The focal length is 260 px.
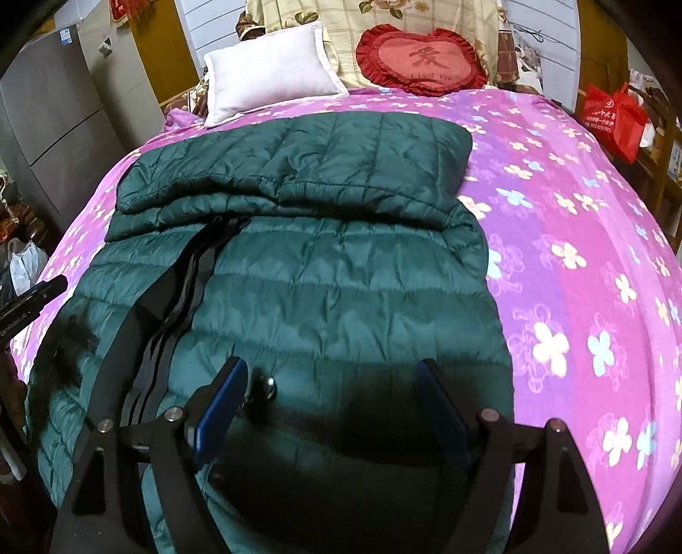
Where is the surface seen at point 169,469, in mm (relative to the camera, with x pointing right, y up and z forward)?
(-41, -46, 46)

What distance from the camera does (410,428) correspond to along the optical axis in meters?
0.105

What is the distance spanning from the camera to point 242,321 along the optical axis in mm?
150

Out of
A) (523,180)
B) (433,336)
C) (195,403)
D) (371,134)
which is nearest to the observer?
(195,403)

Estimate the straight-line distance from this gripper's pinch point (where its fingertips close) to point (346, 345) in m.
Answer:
0.013

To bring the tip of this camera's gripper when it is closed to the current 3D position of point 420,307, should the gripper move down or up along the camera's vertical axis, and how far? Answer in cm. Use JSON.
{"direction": "up", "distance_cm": 2.7}

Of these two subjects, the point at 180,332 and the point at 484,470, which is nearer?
the point at 484,470

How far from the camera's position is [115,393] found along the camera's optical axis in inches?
4.89

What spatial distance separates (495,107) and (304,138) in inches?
23.63

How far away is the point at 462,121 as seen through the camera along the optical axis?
1.218ft

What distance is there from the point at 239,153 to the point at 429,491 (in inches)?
10.81

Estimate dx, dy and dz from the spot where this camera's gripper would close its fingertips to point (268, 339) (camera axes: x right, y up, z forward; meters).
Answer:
(-0.035, 0.010, 0.013)

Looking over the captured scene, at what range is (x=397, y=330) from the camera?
134mm

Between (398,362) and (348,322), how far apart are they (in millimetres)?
35

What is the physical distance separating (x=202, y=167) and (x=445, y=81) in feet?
2.723

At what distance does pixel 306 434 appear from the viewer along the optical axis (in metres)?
0.109

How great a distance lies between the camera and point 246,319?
0.494 ft

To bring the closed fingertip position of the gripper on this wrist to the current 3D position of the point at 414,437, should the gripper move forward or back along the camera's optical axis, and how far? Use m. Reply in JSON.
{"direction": "back", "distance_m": 0.027}

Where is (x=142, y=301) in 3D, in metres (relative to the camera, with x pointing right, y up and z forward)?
(-0.139, -0.008, 0.158)

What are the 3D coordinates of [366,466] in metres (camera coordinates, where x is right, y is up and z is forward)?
(0.016, -0.078, 0.096)

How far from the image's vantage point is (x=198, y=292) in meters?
0.171

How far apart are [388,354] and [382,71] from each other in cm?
92.9

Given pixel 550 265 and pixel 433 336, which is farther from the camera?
pixel 550 265

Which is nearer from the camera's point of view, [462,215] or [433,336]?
[433,336]

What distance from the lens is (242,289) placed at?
0.541ft

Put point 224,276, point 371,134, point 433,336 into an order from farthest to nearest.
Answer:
point 371,134 > point 224,276 > point 433,336

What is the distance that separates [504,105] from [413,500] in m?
0.826
